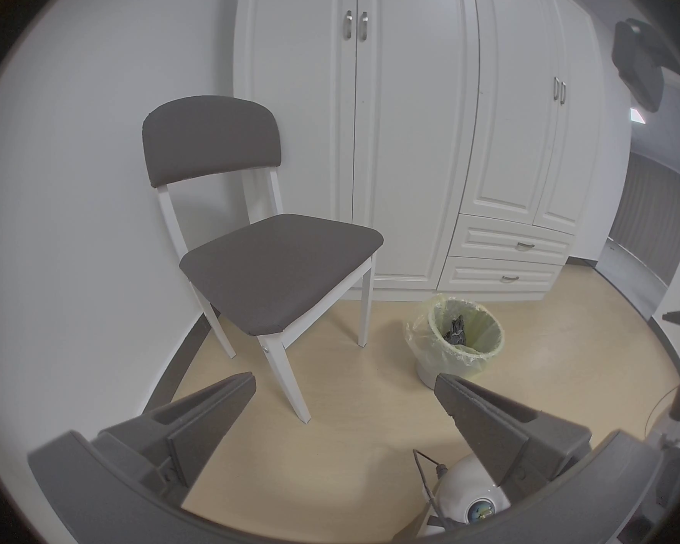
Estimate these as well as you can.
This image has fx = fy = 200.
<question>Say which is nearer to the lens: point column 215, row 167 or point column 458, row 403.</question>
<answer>Point column 458, row 403.</answer>
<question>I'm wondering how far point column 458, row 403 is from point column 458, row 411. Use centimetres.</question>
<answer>0.4 centimeters.</answer>
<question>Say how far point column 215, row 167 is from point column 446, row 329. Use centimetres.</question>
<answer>80.4 centimeters.</answer>
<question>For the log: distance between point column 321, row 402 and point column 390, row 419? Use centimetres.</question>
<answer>21.1 centimeters.</answer>
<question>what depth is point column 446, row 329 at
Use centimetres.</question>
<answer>57.7 centimeters.</answer>
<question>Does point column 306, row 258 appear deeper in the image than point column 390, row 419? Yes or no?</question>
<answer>No.</answer>
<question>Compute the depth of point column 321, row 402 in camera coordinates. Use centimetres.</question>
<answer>52.7 centimeters.</answer>
